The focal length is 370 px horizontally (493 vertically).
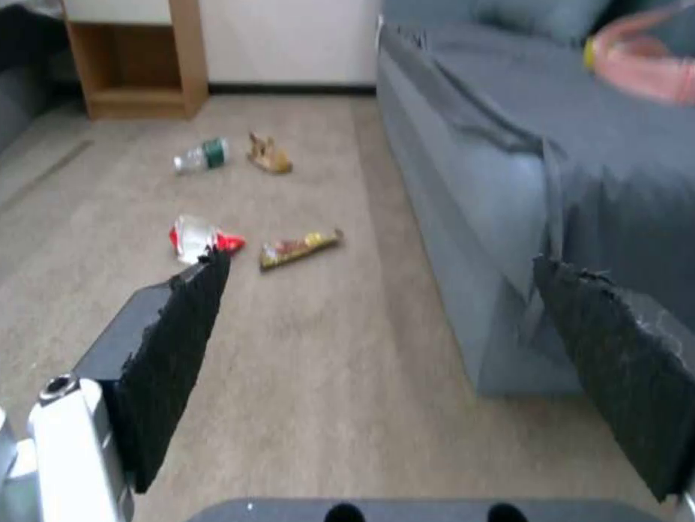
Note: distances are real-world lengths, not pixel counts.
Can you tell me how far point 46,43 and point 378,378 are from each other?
160.5 cm

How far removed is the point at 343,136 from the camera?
4.631ft

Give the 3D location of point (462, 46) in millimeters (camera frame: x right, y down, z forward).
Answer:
(262, -368, 831)

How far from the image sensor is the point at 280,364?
1.999ft

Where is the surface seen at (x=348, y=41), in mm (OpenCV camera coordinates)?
(6, -772, 1713)

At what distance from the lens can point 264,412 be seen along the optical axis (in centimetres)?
54.4

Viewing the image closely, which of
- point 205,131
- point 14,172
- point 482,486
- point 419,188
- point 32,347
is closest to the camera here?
point 482,486

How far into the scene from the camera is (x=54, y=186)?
3.445 ft

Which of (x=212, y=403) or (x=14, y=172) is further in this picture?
(x=14, y=172)

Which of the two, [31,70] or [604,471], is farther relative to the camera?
[31,70]

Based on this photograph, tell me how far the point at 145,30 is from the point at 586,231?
1.811m

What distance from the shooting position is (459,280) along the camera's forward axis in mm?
622

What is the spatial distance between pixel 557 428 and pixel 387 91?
977 mm

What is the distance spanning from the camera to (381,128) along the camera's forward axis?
1.492 metres

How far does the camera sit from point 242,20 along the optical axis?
5.419 ft

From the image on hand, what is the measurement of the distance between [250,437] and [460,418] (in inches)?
12.15

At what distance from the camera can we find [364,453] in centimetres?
50.2

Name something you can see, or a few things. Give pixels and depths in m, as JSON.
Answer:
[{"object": "nightstand", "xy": [136, 59], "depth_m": 1.646}]
